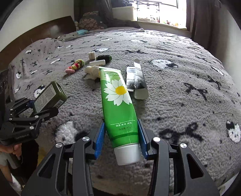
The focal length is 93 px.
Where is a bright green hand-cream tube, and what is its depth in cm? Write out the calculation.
Position in the image: (119, 98)
Edges: (103, 117), (135, 112)
Span in the image = √((135 - 103)² + (117 - 112)²) = 32 px
True span ≈ 4.1 cm
Depth = focal length · true span / span in the image = 93 · 4.1 / 32 = 11.9 cm
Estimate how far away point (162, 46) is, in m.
0.407
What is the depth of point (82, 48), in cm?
51.6
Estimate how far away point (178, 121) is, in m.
0.137
